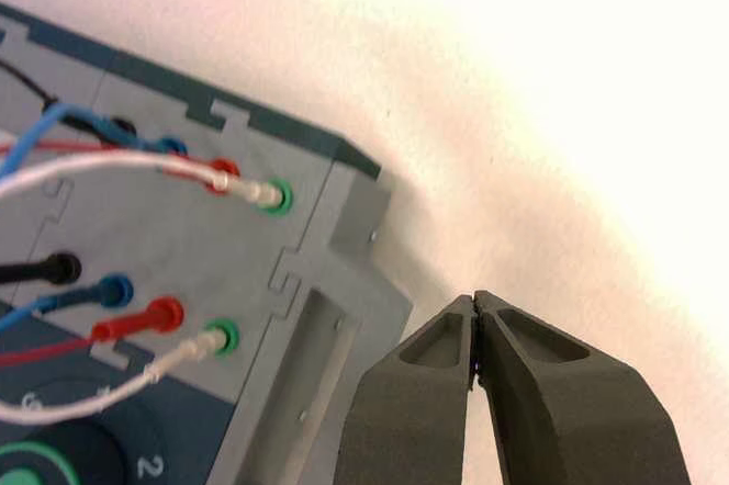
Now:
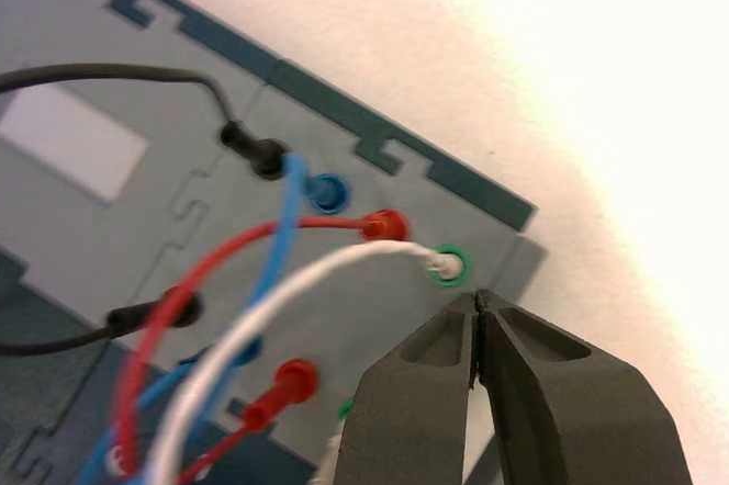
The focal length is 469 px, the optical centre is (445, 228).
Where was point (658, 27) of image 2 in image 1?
out of view
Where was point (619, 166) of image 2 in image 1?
[510, 116]
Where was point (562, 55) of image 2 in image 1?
[451, 21]
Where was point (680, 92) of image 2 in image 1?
[560, 44]
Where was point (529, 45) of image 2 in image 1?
[420, 16]
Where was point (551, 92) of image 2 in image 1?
[443, 56]
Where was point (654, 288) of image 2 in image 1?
[552, 224]
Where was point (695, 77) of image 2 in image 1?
[573, 29]
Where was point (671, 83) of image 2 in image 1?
[551, 37]
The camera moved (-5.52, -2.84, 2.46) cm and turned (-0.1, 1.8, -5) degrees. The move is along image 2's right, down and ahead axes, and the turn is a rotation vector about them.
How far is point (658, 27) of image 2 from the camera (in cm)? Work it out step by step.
In image 1: out of view, so can't triangulate
Depth ≈ 24.0 cm
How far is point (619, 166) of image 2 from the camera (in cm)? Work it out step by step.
In image 1: (510, 116)
Lens distortion: small
Corrected for the turn = (510, 116) rotated by (0.1, -1.8, 5) degrees = (505, 121)
Shift in x = 505 − 619 = -114 px
Pixels from centre = 505 − 445 = 60 px
Depth = (focal length × move right − pixels from centre × move ahead) / shift = (469 × (-5.52) − 60 × 2.46) / (-114) = (-2588.88 − 147.6) / (-114) = -2736.48 / (-114) = 24.0 cm
